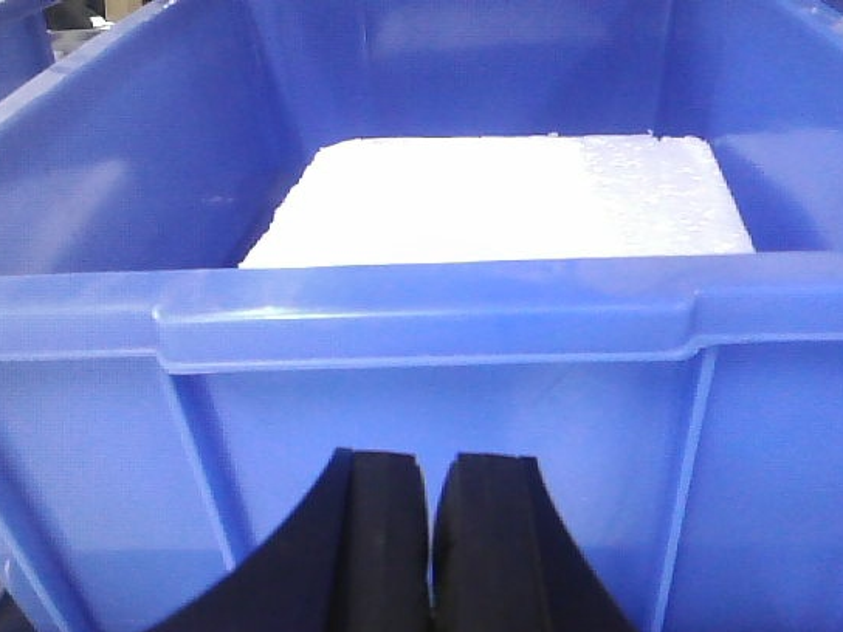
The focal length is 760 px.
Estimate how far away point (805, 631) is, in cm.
26.2
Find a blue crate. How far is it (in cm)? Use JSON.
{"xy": [430, 326], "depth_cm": 15.2}
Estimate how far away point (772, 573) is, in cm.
23.5
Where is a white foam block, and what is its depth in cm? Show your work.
Location: (507, 192)
Edge pixels: (279, 204), (730, 191)
Apparent size = sqrt((730 - 279)**2 + (204 - 191)**2) = 451 px
Physical size ~ 25.0 cm
Depth = focal length * physical size / apparent size = 760 * 25.0 / 451 = 42.1 cm
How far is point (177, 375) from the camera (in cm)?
19.1
